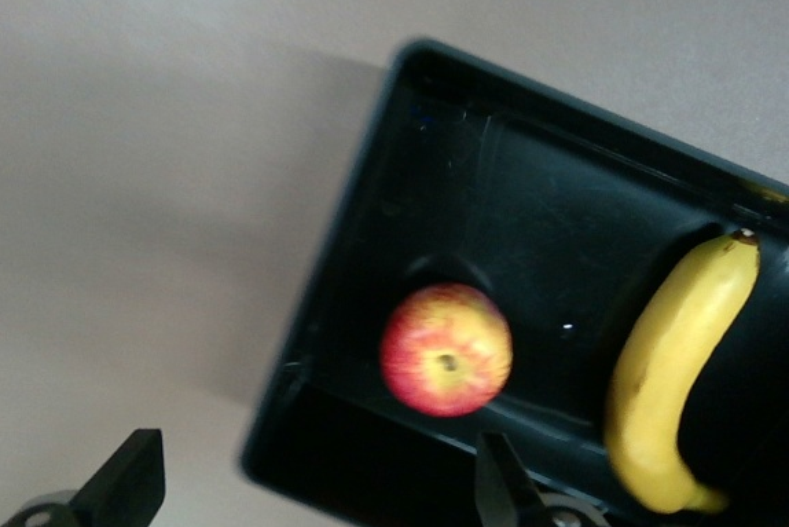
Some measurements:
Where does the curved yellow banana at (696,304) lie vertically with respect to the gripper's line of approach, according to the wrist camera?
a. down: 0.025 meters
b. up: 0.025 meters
b. up: 0.025 meters
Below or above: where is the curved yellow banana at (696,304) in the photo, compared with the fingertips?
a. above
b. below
a. above
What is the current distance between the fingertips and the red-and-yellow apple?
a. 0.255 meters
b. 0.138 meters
b. 0.138 meters
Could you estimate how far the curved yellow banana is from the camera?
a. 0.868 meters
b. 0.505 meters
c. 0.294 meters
c. 0.294 meters
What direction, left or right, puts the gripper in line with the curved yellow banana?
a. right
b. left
a. right
